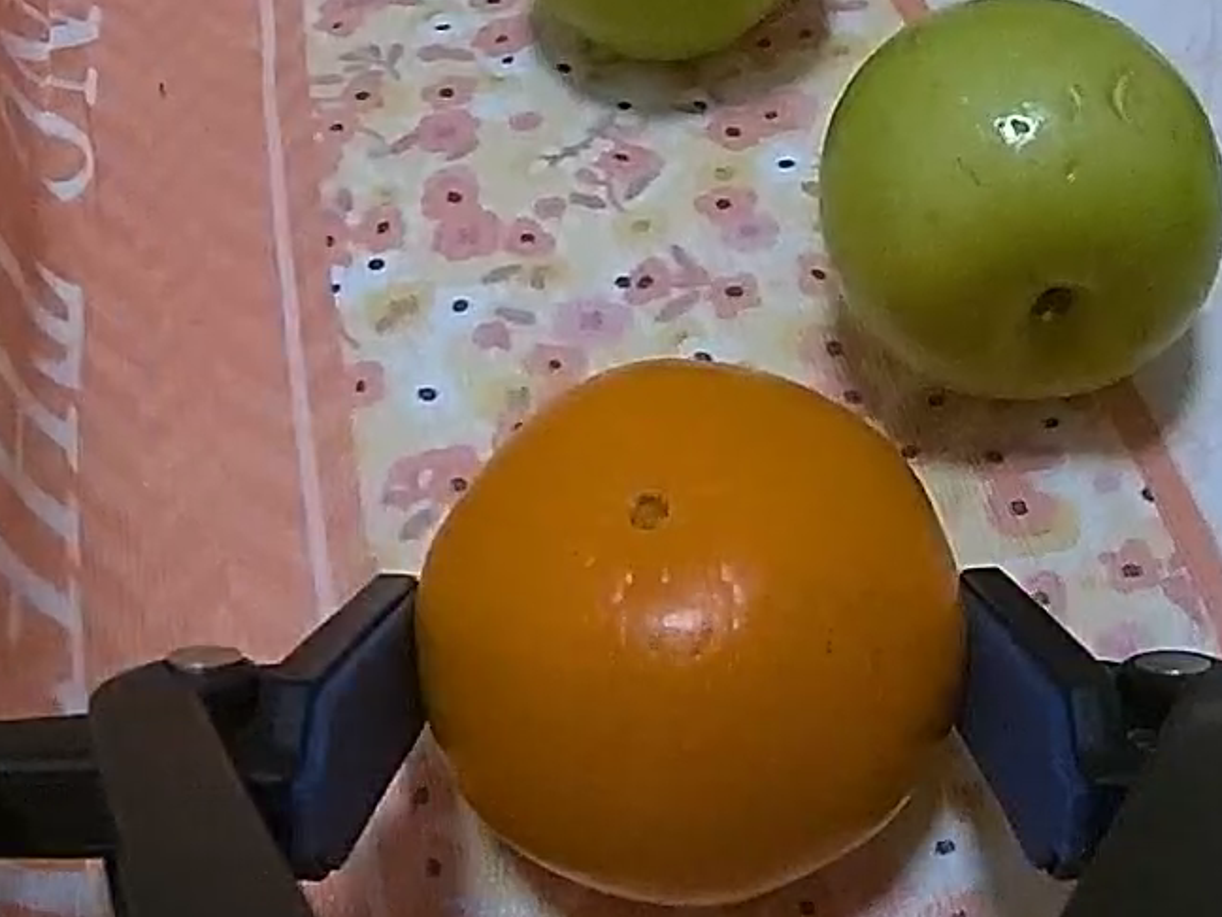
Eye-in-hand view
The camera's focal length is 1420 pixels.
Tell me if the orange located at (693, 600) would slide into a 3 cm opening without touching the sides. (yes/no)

no

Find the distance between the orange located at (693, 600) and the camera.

12.2 cm

